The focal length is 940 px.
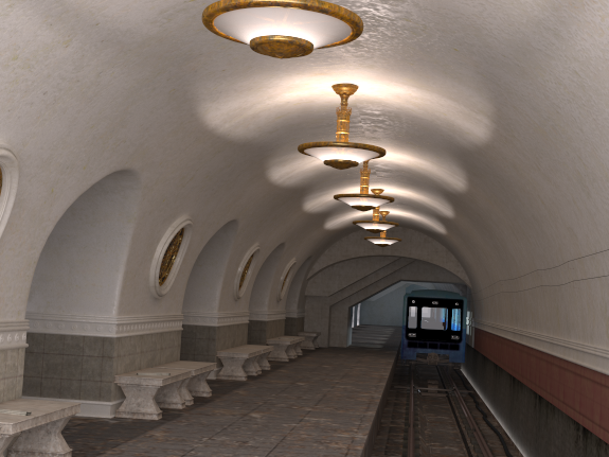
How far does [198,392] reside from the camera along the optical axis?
47.0 feet

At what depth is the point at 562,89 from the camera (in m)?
7.23

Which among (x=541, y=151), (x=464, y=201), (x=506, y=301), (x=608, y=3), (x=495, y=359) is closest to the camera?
(x=608, y=3)

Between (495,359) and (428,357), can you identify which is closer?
(495,359)

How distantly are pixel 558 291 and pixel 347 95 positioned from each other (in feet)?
13.3

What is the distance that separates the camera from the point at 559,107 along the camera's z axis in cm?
768

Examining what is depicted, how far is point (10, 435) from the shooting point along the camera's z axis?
7.20 m

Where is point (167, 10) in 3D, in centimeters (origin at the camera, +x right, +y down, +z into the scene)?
(-106, -170, 733)

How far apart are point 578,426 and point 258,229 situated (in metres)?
8.41

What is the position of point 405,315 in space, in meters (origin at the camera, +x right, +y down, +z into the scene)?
(3.44, 2.96, 32.02)

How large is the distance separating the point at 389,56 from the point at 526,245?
18.8 feet

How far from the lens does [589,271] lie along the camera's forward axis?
10.0 metres

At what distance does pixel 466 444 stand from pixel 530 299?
413 cm

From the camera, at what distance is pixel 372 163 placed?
16621 mm

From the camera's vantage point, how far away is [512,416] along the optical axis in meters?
19.0

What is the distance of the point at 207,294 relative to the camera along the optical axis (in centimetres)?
1749

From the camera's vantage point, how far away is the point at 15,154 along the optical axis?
24.3ft

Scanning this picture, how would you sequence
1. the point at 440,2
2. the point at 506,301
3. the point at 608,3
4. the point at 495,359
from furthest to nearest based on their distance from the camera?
the point at 495,359 > the point at 506,301 > the point at 440,2 > the point at 608,3

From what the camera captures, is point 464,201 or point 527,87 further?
point 464,201

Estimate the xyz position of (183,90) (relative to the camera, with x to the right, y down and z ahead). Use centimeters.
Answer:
(-119, -136, 929)

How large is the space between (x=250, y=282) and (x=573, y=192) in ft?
38.9

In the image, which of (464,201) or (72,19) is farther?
(464,201)

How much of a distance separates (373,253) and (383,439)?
12.3 metres
